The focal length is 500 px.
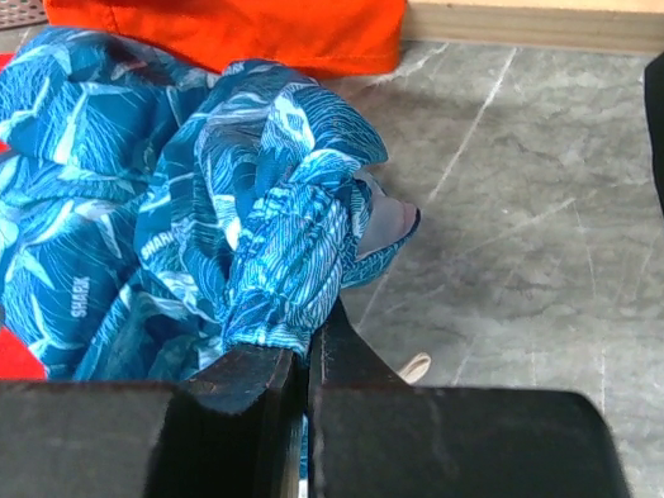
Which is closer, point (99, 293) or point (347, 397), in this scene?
point (347, 397)

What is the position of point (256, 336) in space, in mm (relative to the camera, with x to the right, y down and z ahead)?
(-15, 18, 101)

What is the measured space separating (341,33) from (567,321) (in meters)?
0.25

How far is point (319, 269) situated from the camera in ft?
0.38

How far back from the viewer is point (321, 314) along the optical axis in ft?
0.37

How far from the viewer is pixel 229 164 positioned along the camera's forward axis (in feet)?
0.58

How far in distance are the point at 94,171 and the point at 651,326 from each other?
14.72 inches

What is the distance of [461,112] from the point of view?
14.21 inches

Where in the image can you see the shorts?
[170, 214]

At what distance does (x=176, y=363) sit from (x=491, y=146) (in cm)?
27.1

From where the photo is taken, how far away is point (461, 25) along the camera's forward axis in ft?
1.13

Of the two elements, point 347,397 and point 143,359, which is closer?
point 347,397

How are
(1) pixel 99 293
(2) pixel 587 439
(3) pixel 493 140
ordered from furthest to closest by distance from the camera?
(3) pixel 493 140
(1) pixel 99 293
(2) pixel 587 439

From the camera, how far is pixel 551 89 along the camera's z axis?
347mm

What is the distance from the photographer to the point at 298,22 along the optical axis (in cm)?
35.5

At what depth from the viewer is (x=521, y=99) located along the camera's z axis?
1.154ft

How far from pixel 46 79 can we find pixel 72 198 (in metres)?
0.10

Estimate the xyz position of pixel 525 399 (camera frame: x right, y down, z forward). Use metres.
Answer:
(0.013, 0.010, 0.033)
